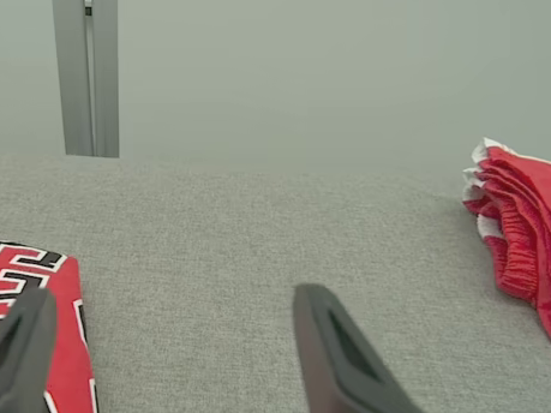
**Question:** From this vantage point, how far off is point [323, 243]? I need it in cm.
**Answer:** Around 37.6cm.

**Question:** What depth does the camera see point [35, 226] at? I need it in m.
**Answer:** Around 0.344m.

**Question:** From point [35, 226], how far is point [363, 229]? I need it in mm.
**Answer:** Around 207mm.

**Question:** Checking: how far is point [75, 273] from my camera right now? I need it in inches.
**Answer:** Around 10.3in.

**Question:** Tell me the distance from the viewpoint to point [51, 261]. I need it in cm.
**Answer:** Around 26.1cm.

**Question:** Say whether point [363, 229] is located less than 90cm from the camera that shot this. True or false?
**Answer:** True.

